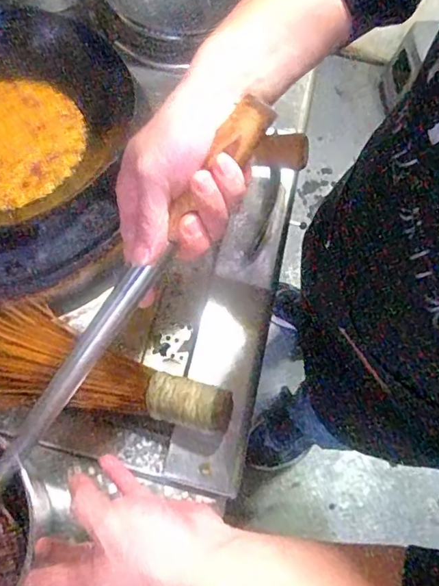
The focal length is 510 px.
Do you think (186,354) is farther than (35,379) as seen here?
Yes

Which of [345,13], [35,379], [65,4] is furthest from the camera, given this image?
[65,4]

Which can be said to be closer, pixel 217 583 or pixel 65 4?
pixel 217 583

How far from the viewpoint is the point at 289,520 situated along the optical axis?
1245mm

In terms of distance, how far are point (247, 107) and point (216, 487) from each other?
1.280 feet

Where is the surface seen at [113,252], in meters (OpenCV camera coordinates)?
(-0.132, -0.054, 0.619)

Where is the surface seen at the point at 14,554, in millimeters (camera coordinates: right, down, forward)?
(-179, 221, 464)

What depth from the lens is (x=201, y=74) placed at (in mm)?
335

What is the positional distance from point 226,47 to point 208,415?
333 millimetres

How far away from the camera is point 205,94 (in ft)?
1.10

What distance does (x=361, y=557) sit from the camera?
34.8cm

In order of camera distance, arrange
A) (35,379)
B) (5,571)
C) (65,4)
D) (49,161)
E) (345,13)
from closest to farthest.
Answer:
1. (345,13)
2. (5,571)
3. (35,379)
4. (49,161)
5. (65,4)

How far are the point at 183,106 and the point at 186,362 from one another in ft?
1.21

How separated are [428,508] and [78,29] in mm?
1245

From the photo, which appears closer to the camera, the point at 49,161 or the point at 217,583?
the point at 217,583

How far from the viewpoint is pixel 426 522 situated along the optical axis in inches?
49.35

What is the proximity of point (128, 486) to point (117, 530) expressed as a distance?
0.294ft

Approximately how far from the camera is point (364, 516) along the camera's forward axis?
126.2 centimetres

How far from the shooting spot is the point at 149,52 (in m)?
0.77

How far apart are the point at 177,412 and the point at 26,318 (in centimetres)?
21.0

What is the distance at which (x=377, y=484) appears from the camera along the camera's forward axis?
4.190 ft

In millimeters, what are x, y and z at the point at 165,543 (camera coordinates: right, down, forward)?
(-36, 157, 349)

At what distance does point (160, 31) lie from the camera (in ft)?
2.46
